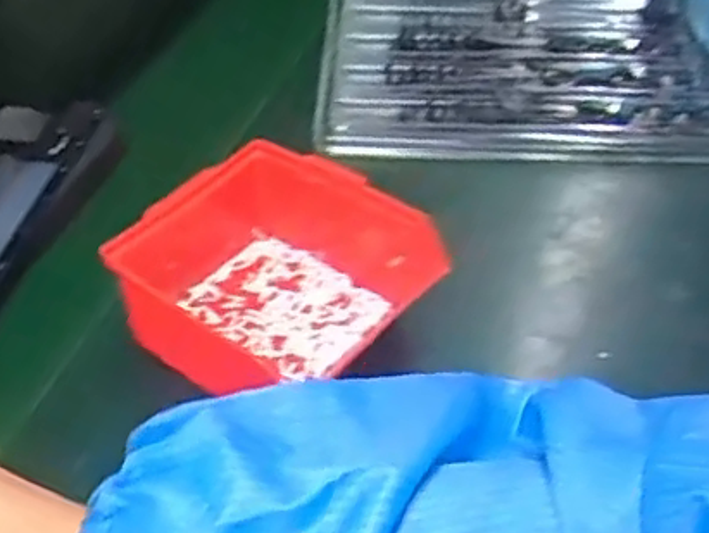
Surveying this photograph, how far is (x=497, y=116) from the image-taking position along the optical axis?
0.62 meters

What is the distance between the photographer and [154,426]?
0.40 m

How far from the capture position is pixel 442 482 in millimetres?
386

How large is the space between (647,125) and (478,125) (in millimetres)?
109

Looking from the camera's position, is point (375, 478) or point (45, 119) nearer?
point (375, 478)

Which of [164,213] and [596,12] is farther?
[596,12]

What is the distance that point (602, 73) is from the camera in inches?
26.29

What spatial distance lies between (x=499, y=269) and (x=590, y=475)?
0.29 meters

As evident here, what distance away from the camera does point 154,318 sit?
0.46 metres

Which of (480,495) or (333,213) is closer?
(480,495)

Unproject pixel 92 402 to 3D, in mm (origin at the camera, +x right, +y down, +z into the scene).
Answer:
(-140, 73, 504)

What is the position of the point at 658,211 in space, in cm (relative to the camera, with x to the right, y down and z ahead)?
(19.2, -3.5, 62.5)

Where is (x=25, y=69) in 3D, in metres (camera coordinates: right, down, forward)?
(-0.386, -0.231, 1.119)

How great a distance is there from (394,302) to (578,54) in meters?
0.27

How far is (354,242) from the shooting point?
53.0 cm

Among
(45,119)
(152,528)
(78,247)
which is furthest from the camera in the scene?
(45,119)

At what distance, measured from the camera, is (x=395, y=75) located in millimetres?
672

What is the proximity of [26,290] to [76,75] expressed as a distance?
65.0 centimetres

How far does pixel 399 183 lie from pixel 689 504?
0.35m

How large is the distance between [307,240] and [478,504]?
0.702 ft

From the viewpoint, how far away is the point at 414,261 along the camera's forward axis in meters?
0.50

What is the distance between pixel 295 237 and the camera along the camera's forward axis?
0.55 m

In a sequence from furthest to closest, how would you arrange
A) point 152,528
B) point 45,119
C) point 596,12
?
point 596,12, point 45,119, point 152,528
